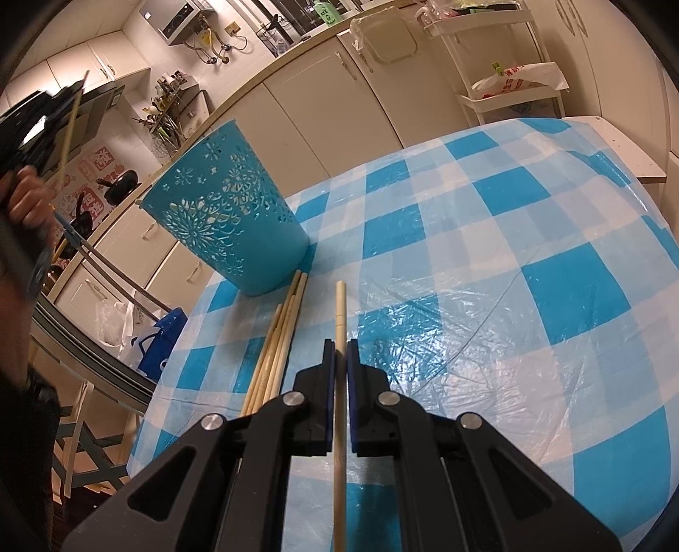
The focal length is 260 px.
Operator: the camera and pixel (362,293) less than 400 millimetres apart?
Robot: yes
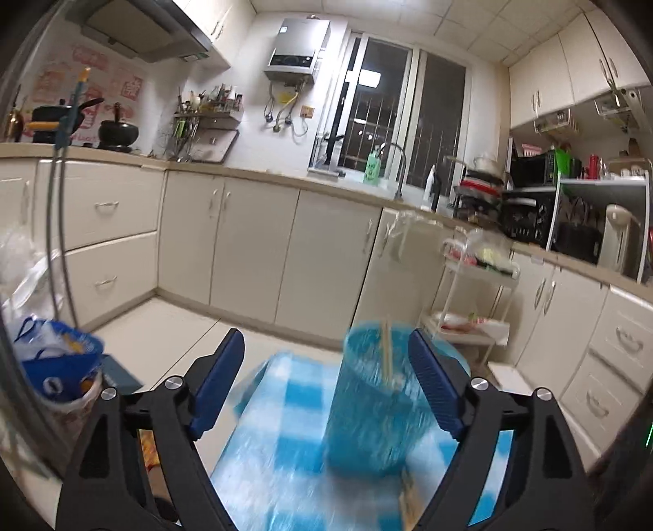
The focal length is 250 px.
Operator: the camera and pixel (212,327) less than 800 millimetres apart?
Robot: no
